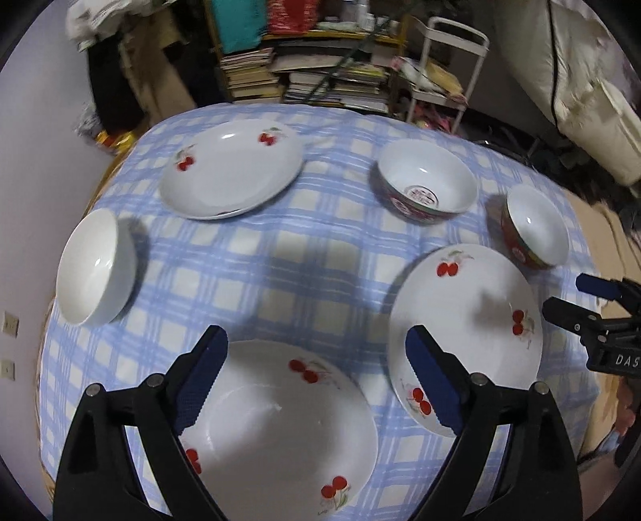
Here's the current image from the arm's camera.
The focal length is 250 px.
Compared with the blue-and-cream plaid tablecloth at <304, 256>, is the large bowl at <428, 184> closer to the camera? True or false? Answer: false
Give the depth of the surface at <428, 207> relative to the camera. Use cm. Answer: 20.3
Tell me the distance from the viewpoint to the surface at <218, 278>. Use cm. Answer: 23.0
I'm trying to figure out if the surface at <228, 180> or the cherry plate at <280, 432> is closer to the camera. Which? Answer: cherry plate at <280, 432>
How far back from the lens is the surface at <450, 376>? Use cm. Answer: 6.9
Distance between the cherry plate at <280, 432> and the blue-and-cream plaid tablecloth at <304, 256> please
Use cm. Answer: 16.4
